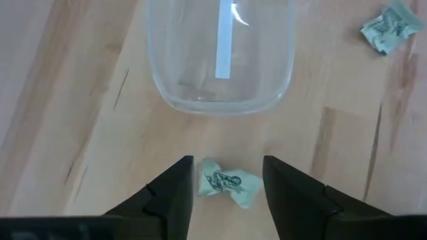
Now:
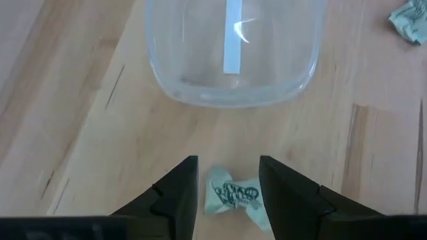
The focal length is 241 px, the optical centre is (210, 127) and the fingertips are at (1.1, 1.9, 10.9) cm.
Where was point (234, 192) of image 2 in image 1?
[222, 179]
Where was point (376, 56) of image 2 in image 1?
[347, 64]
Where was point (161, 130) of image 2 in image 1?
[162, 130]
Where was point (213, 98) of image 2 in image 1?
[206, 108]
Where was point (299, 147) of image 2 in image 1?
[277, 143]
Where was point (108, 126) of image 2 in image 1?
[116, 124]
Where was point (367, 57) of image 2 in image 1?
[339, 65]
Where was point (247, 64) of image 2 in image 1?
[235, 72]
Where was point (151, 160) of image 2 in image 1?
[153, 154]
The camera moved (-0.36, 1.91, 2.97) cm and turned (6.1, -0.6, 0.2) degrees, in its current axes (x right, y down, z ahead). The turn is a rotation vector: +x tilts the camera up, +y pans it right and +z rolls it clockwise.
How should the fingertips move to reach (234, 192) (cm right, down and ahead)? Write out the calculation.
Match in image 1: (222, 179)
Lens distortion: small
With the camera's turn undone = (222, 179) rotated by (-6.1, 0.6, -0.2) degrees = (225, 207)
Shift in y = 207 − 192 = 15 px
Pixels from centre = 207 − 127 = 80 px
Depth = (focal length × move down − pixels from centre × move ahead) ÷ shift = (241 × 1.91 − 80 × 2.97) ÷ 15 = (460.31 − 237.6) ÷ 15 = 222.71 ÷ 15 = 14.8 cm
Right of the camera = (x − centre x) × depth ÷ focal length = (234 − 210) × 14.8 ÷ 241 = 1.5 cm
Down from the camera = (y − centre y) × depth ÷ focal length = (192 − 127) × 14.8 ÷ 241 = 4.0 cm
From the fingertips = (right, down, depth) − fingertips = (1.5, 4.0, 14.8) − (1.1, 1.9, 10.9) = (0.4, 2.1, 3.9) cm
Between the fingers? no
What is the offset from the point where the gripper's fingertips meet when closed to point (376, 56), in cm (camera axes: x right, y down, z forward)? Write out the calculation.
Match in image 1: (347, 64)
Lens distortion: small
With the camera's turn undone = (347, 64) rotated by (-6.1, 0.6, -0.2) degrees = (347, 90)
Shift in y = 90 − 56 = 34 px
Pixels from centre = 90 − 127 = -37 px
Depth = (focal length × move down − pixels from centre × move ahead) ÷ shift = (241 × 1.91 − (-37) × 2.97) ÷ 34 = (460.31 − (-109.89)) ÷ 34 = 570.2 ÷ 34 = 16.8 cm
Right of the camera = (x − centre x) × depth ÷ focal length = (376 − 210) × 16.8 ÷ 241 = 11.6 cm
Down from the camera = (y − centre y) × depth ÷ focal length = (56 − 127) × 16.8 ÷ 241 = -4.9 cm
From the fingertips = (right, down, depth) − fingertips = (11.6, -4.9, 16.8) − (1.1, 1.9, 10.9) = (10.5, -6.8, 5.9) cm
Between the fingers? no
